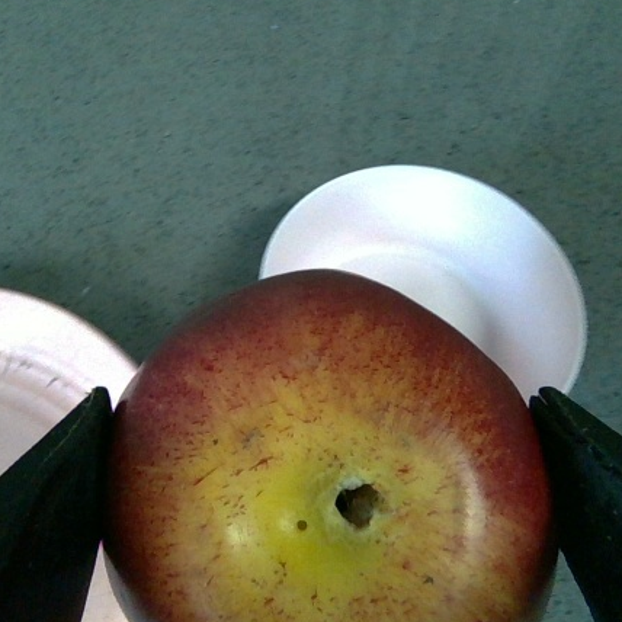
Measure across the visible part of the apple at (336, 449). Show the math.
Actual size ≈ 6.4 cm
Edges: (109, 449), (539, 449)
Size in pixels = 539 - 109 = 430 px
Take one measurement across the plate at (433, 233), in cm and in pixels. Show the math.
Actual size ≈ 11.7 cm
Edges: (302, 198), (585, 327)
Size in pixels = sqrt((585 - 302)^2 + (327 - 198)^2) = 311 px
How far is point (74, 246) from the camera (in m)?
0.282
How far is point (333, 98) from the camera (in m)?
0.334
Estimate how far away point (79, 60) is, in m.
0.354
